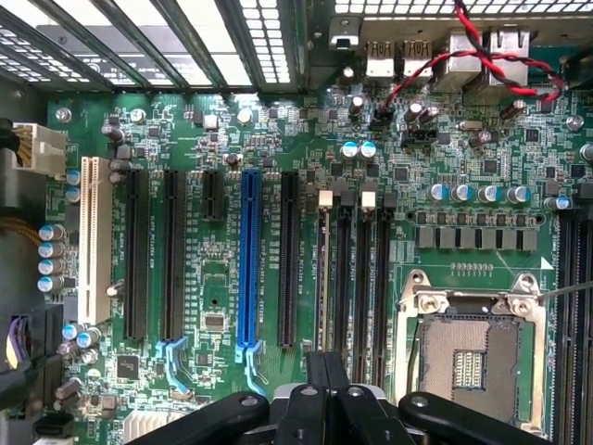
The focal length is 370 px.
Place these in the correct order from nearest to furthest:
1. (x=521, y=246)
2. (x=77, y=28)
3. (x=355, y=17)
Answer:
(x=77, y=28)
(x=355, y=17)
(x=521, y=246)

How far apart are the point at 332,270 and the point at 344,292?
0.52 inches

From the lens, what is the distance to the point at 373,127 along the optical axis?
0.191 meters

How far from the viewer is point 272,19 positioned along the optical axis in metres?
0.124

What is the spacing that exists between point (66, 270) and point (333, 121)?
0.166 m

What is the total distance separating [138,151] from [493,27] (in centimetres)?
18.1

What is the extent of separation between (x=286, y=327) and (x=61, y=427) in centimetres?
13.3

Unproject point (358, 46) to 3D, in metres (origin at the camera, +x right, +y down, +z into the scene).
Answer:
(0.030, -0.088, 0.177)

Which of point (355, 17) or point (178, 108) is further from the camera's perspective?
point (178, 108)

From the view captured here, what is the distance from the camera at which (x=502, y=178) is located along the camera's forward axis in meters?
0.188

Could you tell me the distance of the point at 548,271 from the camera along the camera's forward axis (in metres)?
0.187

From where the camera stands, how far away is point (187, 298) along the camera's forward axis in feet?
0.646

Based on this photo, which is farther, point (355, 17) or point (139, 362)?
point (139, 362)

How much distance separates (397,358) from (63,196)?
0.200m

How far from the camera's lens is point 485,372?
0.188 metres

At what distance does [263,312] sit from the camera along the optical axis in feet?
0.640

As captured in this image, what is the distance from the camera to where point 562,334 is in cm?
18.4

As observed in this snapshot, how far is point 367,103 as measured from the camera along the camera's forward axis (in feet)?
0.627

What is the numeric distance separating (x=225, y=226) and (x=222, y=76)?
0.076 meters

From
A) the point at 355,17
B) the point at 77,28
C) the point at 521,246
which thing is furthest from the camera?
the point at 521,246

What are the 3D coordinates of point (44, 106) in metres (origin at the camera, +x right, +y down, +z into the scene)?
(-0.139, -0.067, 0.200)

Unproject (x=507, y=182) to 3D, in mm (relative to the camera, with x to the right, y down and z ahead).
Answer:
(110, -23, 188)
